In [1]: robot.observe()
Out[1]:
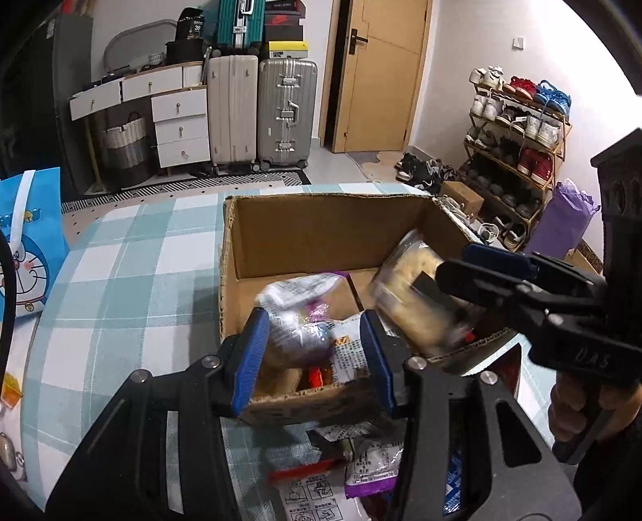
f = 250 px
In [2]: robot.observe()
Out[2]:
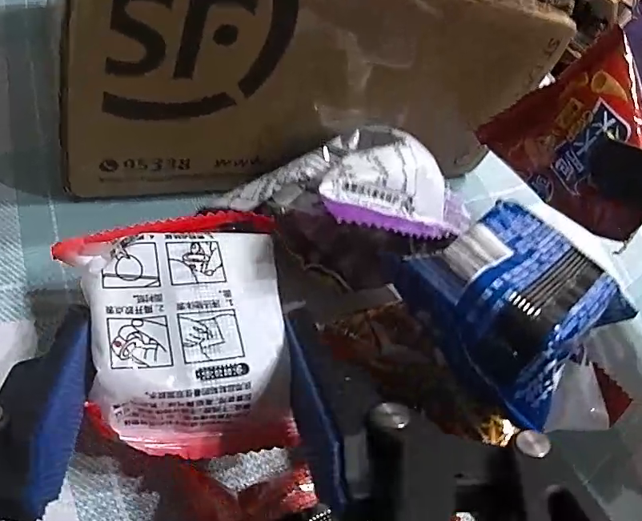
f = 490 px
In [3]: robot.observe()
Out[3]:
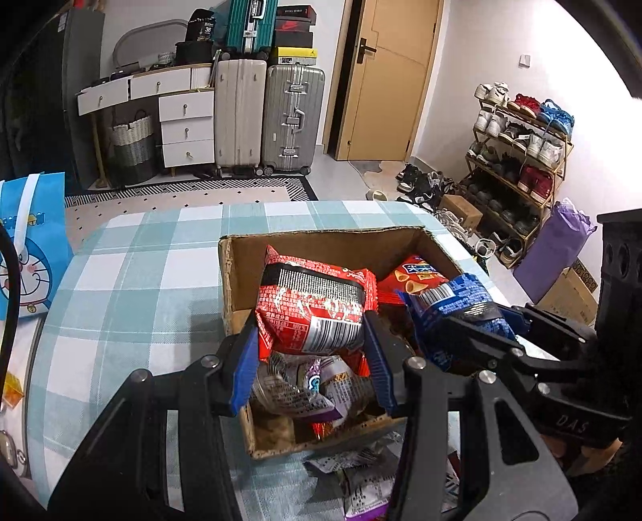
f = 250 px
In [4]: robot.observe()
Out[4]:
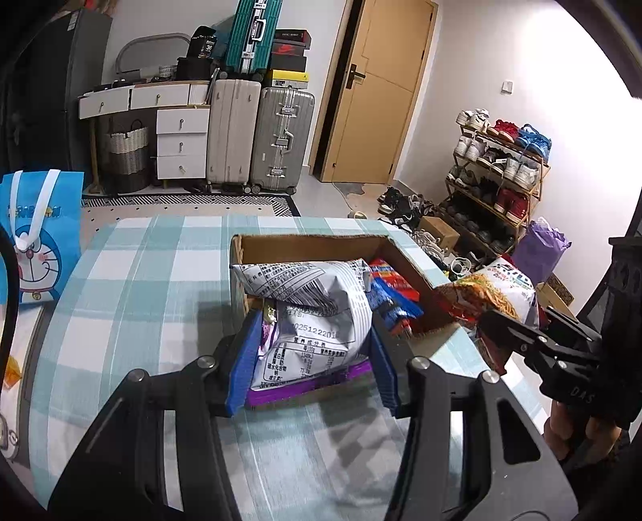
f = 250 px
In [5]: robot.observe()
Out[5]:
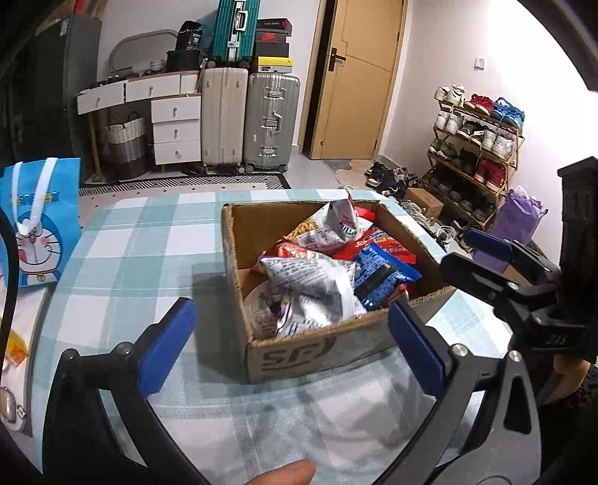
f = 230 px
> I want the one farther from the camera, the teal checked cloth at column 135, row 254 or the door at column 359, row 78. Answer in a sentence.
Comparing how far the teal checked cloth at column 135, row 254 and the door at column 359, row 78 are from the camera, the farther is the door.
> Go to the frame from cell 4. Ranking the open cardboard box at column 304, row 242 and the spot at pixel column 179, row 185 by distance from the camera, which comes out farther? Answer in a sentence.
Between the spot at pixel column 179, row 185 and the open cardboard box at column 304, row 242, the one that lies farther from the camera is the spot at pixel column 179, row 185.
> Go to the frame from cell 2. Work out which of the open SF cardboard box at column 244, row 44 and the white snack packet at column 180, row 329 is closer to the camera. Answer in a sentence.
Between the open SF cardboard box at column 244, row 44 and the white snack packet at column 180, row 329, the one that comes first in depth is the white snack packet.
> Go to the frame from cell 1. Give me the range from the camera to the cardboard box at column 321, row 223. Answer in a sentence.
The cardboard box at column 321, row 223 appears at a camera distance of 229 mm.
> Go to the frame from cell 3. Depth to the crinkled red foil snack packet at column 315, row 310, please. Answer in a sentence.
The distance from the camera to the crinkled red foil snack packet at column 315, row 310 is 107 mm.
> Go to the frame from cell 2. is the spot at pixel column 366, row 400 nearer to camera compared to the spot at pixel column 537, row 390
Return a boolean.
True
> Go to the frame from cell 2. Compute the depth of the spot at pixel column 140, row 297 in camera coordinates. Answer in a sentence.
The depth at the spot at pixel column 140, row 297 is 113 mm.
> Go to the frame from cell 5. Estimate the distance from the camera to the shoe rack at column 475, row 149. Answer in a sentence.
The distance from the camera to the shoe rack at column 475, row 149 is 1202 mm.
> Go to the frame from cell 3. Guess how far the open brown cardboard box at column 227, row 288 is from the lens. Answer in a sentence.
Judging by eye, the open brown cardboard box at column 227, row 288 is 159 mm from the camera.
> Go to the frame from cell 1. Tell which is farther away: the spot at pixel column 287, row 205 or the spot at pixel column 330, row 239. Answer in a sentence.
Between the spot at pixel column 287, row 205 and the spot at pixel column 330, row 239, the more distant from the lens is the spot at pixel column 330, row 239.
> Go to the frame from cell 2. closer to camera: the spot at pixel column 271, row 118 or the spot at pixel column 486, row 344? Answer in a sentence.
Weighing the spot at pixel column 271, row 118 against the spot at pixel column 486, row 344 for camera distance, the nearer is the spot at pixel column 486, row 344.
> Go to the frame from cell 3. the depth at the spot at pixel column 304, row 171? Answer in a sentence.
Seen from the camera, the spot at pixel column 304, row 171 lies at a depth of 1632 mm.
